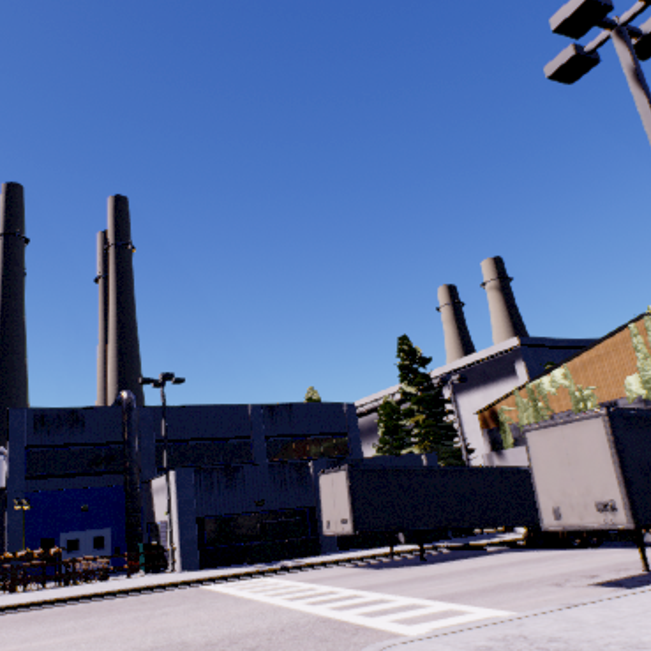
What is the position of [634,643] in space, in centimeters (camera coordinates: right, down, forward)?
(435, 466, 880)

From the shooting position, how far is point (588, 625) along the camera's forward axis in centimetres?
1007

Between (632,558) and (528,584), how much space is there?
6.02 m

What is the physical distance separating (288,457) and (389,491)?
16428 millimetres

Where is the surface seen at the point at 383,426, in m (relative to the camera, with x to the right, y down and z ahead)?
(5.84, 11.56, 63.73)

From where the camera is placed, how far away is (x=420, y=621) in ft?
41.1

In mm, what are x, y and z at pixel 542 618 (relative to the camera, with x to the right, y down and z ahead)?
(3831, 5417, 10828)

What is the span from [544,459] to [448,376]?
158 feet

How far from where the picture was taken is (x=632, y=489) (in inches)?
572

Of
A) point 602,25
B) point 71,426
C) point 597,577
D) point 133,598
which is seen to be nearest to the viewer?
point 602,25

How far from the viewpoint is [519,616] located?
36.1 ft

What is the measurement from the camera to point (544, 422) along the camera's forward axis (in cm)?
1658

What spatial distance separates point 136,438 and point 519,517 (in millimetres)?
22045

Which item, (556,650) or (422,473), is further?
(422,473)

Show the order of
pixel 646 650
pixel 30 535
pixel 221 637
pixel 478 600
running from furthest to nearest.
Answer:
pixel 30 535
pixel 478 600
pixel 221 637
pixel 646 650

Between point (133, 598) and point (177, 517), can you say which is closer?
point (133, 598)

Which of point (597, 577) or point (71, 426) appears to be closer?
point (597, 577)

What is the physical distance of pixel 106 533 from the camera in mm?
32557

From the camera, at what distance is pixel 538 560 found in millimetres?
22017

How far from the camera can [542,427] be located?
16.5m

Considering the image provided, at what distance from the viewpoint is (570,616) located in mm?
10828

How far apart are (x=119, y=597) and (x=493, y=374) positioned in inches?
1801

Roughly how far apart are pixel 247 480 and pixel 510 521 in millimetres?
13038
